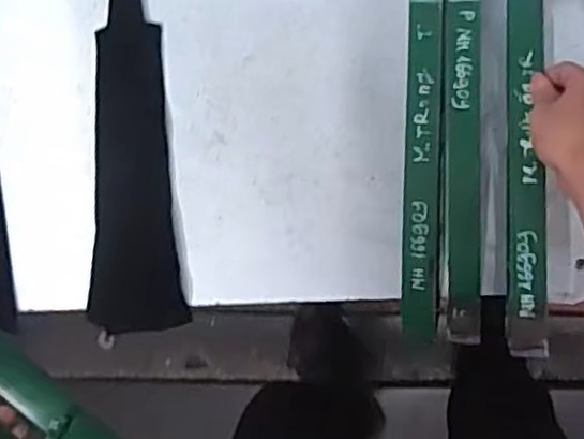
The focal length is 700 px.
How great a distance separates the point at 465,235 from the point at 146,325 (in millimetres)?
378

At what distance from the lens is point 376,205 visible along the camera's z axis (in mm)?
743

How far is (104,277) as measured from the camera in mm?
834

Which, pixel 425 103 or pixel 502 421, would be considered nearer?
pixel 425 103

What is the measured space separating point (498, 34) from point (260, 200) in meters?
0.307

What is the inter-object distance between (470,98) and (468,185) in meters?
0.082

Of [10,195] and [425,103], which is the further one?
[10,195]

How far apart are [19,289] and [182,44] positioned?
333 millimetres

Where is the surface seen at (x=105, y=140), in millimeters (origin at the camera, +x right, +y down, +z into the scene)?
(-204, -91, 818)

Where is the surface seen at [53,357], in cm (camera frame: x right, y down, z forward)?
(-46.4, 26.9, 151.3)

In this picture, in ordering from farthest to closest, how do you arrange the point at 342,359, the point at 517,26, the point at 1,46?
the point at 342,359
the point at 1,46
the point at 517,26

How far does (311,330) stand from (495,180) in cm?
74.9

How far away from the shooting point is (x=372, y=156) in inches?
29.22

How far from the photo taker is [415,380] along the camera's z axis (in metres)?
1.360

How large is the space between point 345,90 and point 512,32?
19.3 cm

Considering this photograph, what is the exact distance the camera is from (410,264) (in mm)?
651

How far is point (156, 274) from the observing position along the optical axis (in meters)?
0.811

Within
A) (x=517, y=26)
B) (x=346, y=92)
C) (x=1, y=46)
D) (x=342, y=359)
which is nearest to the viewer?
(x=517, y=26)

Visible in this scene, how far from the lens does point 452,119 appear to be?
2.099 ft

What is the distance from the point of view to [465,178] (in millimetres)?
641

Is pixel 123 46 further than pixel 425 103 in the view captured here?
Yes

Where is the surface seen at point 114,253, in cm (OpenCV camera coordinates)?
(-19.4, 3.6, 82.8)

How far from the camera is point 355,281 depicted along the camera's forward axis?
0.751 meters
